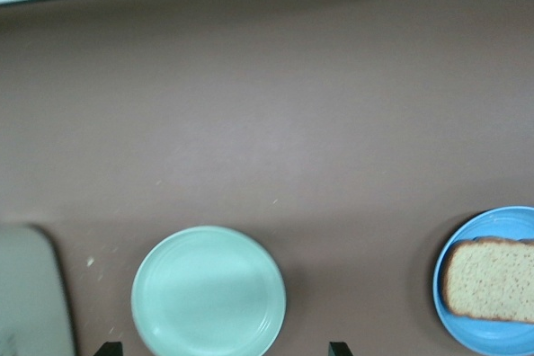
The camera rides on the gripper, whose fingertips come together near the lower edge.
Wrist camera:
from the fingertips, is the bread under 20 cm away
no
